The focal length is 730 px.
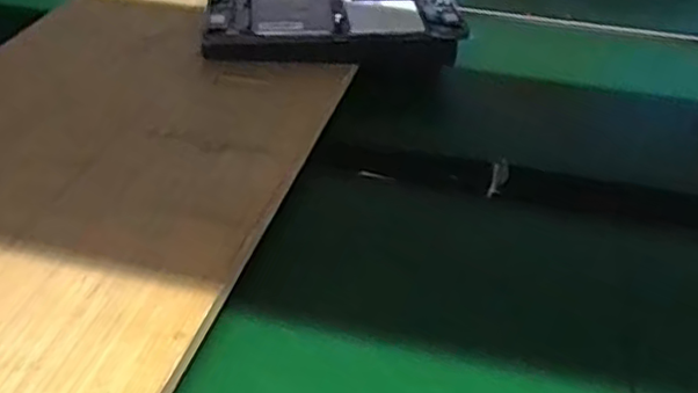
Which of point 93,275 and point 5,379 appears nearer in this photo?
point 5,379

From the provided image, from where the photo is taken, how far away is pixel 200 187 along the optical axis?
548mm

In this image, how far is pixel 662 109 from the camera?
724 mm

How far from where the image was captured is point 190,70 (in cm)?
68.2

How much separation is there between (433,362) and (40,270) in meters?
0.261

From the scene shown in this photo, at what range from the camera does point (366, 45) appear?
69.5 centimetres

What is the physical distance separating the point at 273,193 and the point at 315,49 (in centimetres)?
20.2

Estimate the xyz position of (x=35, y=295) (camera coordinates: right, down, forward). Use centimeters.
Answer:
(-19.8, 6.2, 45.5)

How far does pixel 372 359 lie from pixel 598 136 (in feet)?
1.342

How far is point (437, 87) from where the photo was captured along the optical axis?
0.723 metres

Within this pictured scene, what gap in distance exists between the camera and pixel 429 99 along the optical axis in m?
0.729

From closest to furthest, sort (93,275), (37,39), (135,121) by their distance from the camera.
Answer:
(93,275) < (135,121) < (37,39)

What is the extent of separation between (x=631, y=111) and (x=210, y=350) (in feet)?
1.631

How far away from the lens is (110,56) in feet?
2.245

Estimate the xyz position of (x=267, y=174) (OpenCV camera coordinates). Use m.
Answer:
(-0.064, -0.017, 0.562)

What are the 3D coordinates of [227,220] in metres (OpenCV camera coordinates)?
(-0.087, 0.018, 0.518)

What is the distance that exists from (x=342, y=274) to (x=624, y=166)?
1.102 feet

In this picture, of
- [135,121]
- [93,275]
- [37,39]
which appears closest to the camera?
[93,275]

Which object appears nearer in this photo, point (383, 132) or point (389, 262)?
point (389, 262)

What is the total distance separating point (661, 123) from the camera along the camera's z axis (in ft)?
2.389

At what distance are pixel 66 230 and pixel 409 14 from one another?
1.321 feet

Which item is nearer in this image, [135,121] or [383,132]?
[135,121]

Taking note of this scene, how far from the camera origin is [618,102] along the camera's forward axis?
2.402 ft
